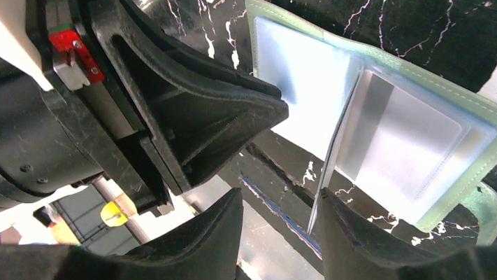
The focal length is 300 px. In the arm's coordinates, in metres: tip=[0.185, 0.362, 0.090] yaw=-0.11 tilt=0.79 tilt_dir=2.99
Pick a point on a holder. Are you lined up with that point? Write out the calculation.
Holder: pixel (423, 138)
Where the gripper would land if lowered straight down: (358, 124)
Gap right in the image ≈ 0.037 m
Gap up in the image ≈ 0.014 m (measured parallel to the ground, though from here the point appears below the landing spot)
Image right, in the arm's axes = (cos(yaw), sin(yaw)) = (cos(-0.11), sin(-0.11)) = (0.994, -0.110)
Image up, in the arm's axes = (-sin(yaw), cos(yaw)) = (0.110, 0.994)
Move = gap right * image right + gap up * image up = 0.037 * (0.994, -0.110) + 0.014 * (0.110, 0.994) = (0.038, 0.010) m
Target = tip + move = (0.185, 0.362) + (0.038, 0.010) = (0.223, 0.372) m
Length of the move = sqrt(0.038^2 + 0.010^2) = 0.039 m
Lined up (within 0.02 m)? 0.039 >= 0.02, so no
